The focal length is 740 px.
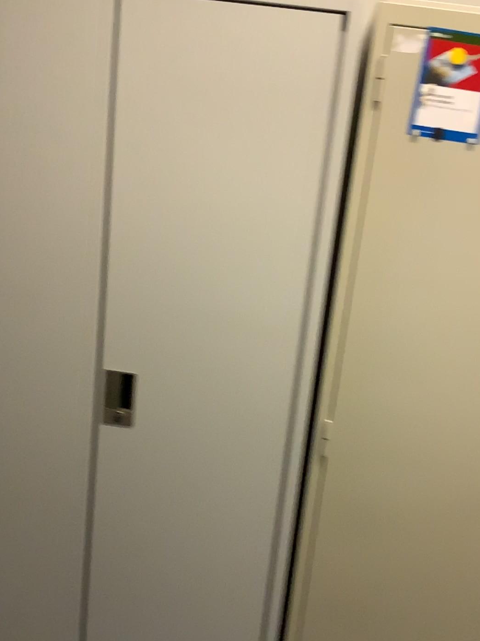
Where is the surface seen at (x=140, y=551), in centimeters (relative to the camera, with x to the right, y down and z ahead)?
(-25, 57, 182)

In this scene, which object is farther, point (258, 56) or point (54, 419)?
point (54, 419)

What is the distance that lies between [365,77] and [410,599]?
1.22 meters

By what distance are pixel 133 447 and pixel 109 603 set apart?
0.44 metres

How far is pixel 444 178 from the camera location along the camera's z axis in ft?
5.06

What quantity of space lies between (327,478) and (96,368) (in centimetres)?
60

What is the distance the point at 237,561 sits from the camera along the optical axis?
5.85 ft

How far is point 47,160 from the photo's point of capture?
1.63 m

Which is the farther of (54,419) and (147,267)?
(54,419)

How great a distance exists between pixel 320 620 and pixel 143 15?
1.45 meters

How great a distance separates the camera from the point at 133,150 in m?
1.60

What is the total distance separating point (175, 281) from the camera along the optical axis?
5.41 ft

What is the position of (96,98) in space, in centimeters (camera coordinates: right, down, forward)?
(-30, -47, 159)

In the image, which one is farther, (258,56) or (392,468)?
(392,468)

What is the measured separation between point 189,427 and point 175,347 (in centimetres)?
19

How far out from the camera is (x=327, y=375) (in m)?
1.67

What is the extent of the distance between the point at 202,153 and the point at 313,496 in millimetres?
825

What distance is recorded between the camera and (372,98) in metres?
1.51

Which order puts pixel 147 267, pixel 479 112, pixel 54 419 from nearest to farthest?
1. pixel 479 112
2. pixel 147 267
3. pixel 54 419

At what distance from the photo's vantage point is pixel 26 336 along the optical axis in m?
1.74

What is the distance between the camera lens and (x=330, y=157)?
5.03 feet

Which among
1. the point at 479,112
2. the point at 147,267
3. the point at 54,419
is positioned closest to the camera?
the point at 479,112

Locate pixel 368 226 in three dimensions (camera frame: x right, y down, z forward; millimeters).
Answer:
(277, -202, 1582)
